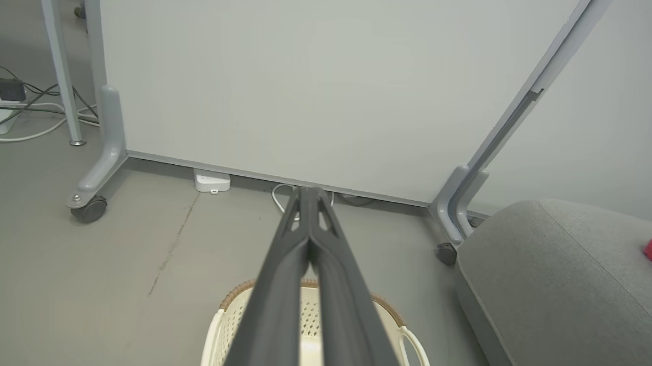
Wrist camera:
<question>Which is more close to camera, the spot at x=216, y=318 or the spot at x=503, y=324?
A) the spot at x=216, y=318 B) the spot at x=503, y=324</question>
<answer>A)</answer>
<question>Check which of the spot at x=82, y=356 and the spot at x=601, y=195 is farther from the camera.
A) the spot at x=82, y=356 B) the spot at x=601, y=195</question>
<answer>B)</answer>
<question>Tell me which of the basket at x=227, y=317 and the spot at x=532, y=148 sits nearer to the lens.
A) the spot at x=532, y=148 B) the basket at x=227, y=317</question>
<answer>B)</answer>
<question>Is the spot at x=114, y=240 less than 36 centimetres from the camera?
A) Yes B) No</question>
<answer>B)</answer>
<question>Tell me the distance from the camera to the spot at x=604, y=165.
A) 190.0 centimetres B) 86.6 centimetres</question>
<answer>B)</answer>
